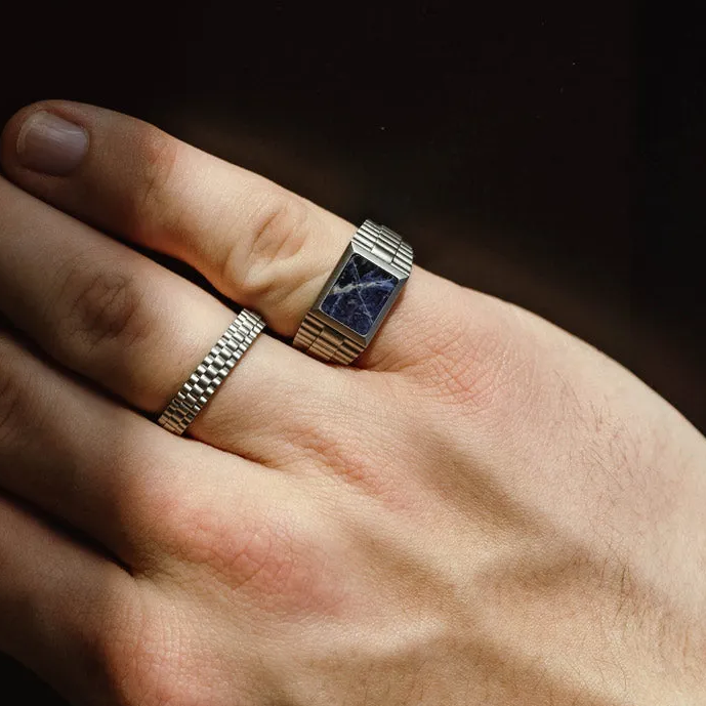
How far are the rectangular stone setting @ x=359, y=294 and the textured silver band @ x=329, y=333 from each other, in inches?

It comes to 0.3 in.

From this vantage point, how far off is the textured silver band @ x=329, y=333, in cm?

Maybe 21.6 cm.

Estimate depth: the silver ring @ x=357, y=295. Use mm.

The silver ring @ x=357, y=295 sits about 214 mm away.

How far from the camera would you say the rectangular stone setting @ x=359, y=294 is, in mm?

It's 214 mm away.

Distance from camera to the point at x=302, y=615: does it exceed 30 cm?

Nope

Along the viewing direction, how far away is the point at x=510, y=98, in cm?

23.1 cm.

